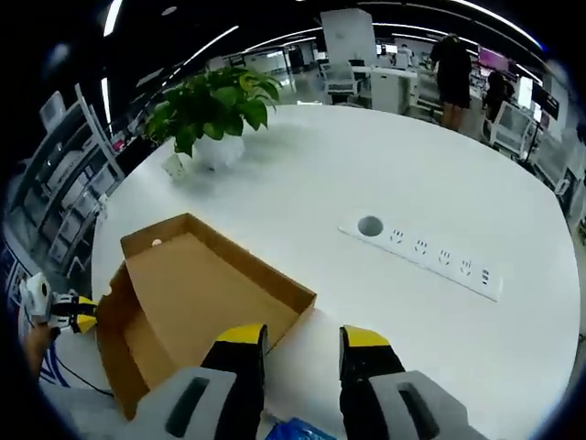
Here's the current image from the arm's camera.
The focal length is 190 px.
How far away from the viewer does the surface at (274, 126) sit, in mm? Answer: 657 mm
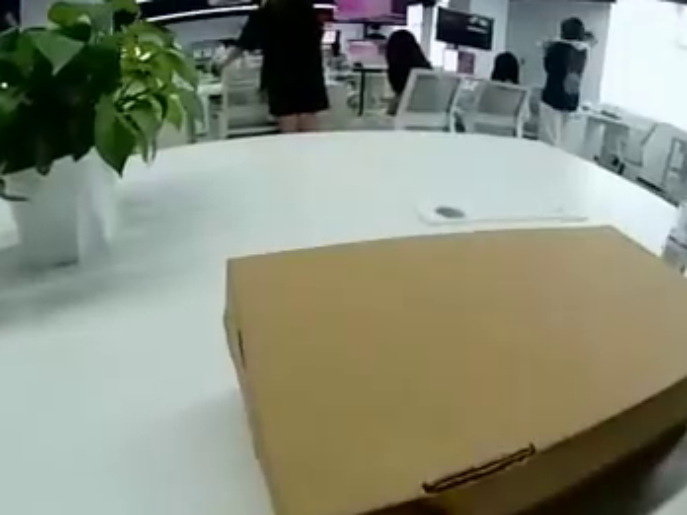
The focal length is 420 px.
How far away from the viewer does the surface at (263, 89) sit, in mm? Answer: 2712 mm
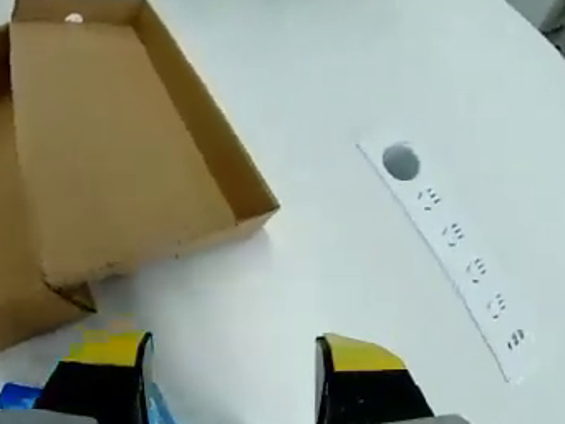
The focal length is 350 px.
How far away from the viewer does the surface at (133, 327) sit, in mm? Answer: 239 mm
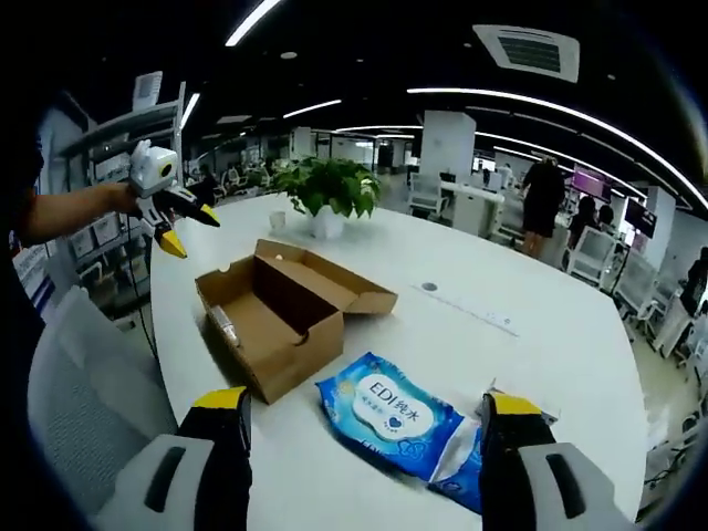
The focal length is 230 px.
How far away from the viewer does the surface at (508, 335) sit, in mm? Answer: 424 mm
